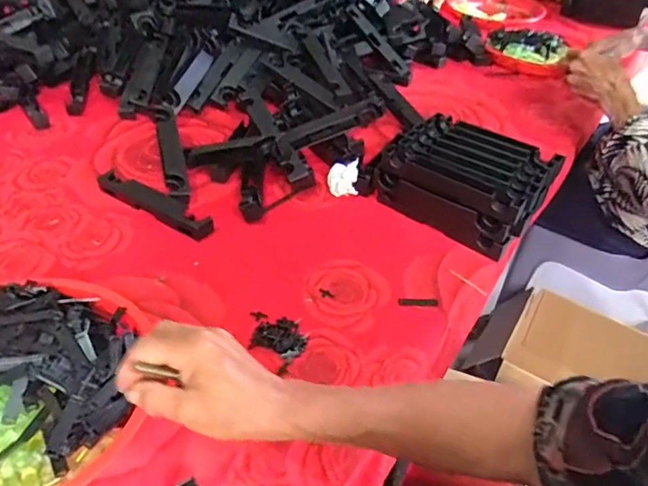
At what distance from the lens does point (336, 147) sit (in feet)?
2.787

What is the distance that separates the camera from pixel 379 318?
1.995ft

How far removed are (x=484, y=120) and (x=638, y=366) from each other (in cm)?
60.6

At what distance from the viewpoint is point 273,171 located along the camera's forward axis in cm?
78.8

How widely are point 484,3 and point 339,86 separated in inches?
31.37

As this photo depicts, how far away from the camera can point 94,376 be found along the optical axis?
16.79 inches

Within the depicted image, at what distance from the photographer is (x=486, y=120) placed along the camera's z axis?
1.025 metres

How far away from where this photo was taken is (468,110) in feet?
3.538

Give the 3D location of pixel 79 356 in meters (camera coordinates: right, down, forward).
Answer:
(-0.198, 0.092, 0.434)

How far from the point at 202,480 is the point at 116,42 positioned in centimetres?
88.3

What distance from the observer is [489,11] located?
57.99 inches

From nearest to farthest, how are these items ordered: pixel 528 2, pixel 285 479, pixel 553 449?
pixel 553 449 → pixel 285 479 → pixel 528 2

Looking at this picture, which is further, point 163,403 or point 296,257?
point 296,257

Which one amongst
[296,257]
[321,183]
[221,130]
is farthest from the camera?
[221,130]

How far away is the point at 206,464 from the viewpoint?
45.6cm

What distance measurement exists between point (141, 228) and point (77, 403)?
345 mm

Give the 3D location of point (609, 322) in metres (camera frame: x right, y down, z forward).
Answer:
(0.590, 0.164, 1.086)

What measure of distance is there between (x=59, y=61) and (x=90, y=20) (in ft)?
0.465

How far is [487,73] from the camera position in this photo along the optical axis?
116.3 centimetres

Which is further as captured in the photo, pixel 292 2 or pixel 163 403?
pixel 292 2

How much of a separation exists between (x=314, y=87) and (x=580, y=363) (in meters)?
0.812

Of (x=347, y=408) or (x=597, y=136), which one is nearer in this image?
(x=347, y=408)

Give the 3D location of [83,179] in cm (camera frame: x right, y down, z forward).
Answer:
(-36.0, -9.5, 80.0)
